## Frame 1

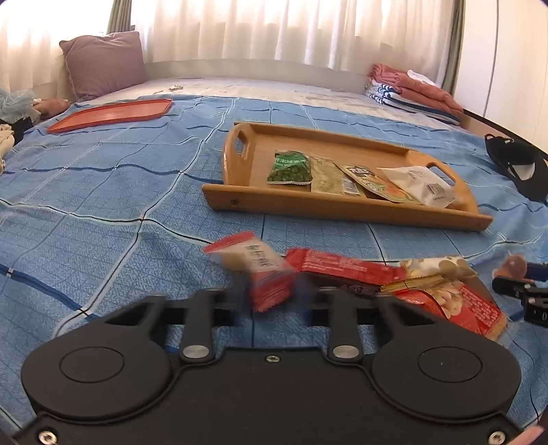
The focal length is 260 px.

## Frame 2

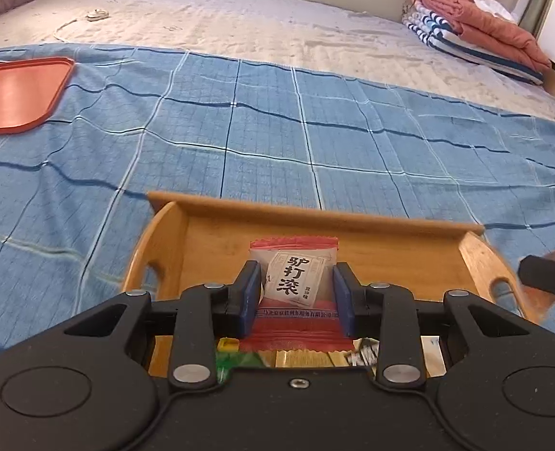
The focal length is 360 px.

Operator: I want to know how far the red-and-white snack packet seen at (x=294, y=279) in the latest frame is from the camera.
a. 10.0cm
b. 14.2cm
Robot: b. 14.2cm
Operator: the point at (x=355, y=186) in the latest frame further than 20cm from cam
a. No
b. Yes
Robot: b. Yes
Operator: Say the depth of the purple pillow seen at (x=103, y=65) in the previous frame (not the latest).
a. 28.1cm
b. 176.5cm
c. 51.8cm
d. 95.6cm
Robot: d. 95.6cm
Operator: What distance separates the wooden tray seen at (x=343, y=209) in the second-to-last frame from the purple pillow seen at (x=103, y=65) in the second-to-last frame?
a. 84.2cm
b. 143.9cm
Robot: b. 143.9cm
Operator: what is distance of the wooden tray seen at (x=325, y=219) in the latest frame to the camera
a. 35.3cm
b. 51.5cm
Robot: a. 35.3cm
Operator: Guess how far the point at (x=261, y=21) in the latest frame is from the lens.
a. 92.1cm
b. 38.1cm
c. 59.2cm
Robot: a. 92.1cm
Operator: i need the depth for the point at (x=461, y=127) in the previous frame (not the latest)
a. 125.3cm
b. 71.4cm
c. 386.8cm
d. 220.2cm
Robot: a. 125.3cm
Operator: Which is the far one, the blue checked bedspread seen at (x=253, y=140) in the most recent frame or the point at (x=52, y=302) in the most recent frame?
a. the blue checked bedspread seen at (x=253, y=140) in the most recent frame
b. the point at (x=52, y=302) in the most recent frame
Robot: a. the blue checked bedspread seen at (x=253, y=140) in the most recent frame
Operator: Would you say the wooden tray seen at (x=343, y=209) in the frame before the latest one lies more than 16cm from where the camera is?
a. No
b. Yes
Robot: b. Yes
